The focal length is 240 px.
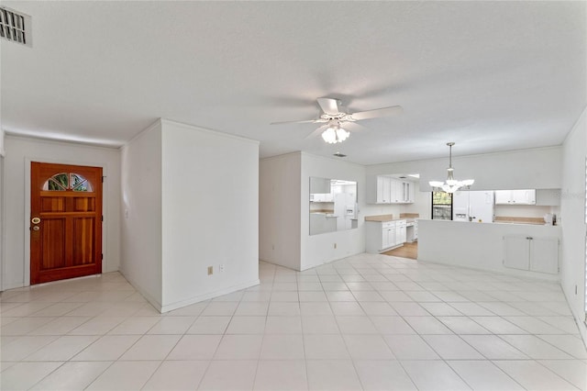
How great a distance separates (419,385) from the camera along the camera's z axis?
75.9 inches

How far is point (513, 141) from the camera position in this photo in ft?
13.7

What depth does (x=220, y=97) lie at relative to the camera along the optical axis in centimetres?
244

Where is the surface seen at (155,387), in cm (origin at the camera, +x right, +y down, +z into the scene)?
(-107, 149, 189)

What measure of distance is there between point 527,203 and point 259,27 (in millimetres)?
7160

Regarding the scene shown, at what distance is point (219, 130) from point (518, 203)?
6.94m

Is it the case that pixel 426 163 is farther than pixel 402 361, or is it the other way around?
pixel 426 163

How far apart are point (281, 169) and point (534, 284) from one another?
514 centimetres

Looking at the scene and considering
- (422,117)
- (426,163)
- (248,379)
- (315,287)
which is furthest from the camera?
(426,163)

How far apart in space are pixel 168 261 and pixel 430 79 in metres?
3.51

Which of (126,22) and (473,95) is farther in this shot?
(473,95)

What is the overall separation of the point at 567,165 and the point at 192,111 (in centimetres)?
559

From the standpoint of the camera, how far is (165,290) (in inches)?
125

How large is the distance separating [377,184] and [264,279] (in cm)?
411

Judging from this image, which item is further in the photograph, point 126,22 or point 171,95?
point 171,95

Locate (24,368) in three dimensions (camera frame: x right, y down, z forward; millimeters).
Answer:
(-2317, 1488, 2105)

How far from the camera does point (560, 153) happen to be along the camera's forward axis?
4.40 metres

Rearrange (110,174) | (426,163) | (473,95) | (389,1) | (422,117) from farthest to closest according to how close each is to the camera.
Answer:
1. (426,163)
2. (110,174)
3. (422,117)
4. (473,95)
5. (389,1)

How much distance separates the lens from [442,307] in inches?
132

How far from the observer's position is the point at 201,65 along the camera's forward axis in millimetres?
1845

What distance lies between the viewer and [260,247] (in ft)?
19.8

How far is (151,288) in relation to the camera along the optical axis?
11.2ft

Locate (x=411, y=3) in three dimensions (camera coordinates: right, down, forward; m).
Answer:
(0.60, -0.98, 1.25)
